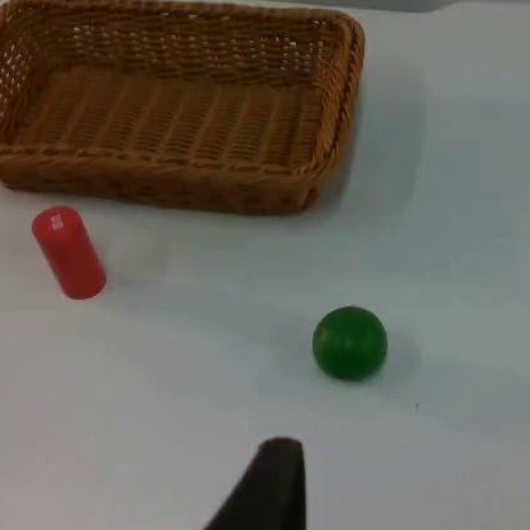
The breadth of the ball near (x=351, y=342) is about 4.3 cm.
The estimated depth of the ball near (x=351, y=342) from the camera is 43.6 cm.
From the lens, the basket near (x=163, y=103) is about 62.6 cm away.
